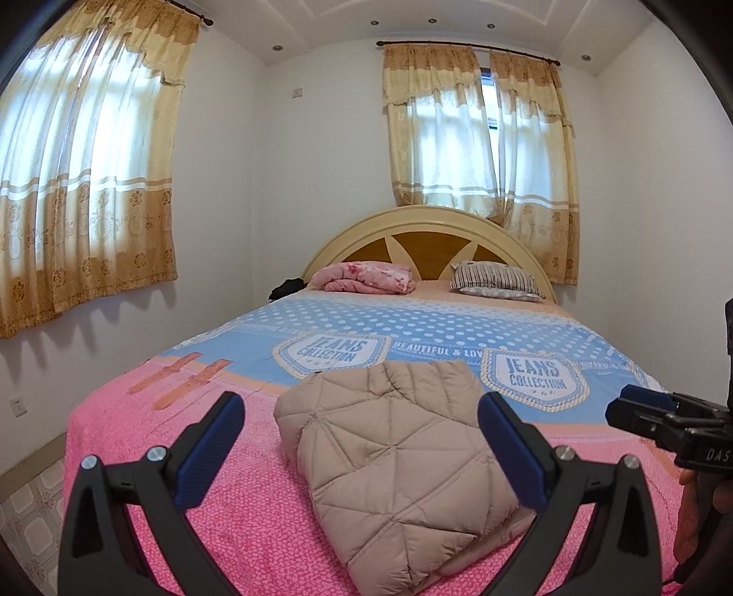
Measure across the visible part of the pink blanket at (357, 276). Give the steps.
Physical span ≈ 57.1 cm
Edge pixels: (314, 275), (413, 278)
Span in the image = sqrt((413 - 314)^2 + (278 - 275)^2) = 99 px
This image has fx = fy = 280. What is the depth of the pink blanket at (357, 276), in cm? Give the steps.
Depth = focal length * physical span / span in the image = 280 * 57.1 / 99 = 161.5 cm
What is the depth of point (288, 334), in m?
0.932
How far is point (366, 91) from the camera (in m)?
1.766
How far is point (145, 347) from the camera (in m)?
1.297
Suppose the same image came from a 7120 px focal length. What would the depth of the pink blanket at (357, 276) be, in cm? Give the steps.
Depth = focal length * physical span / span in the image = 7120 * 57.1 / 99 = 4106.6 cm
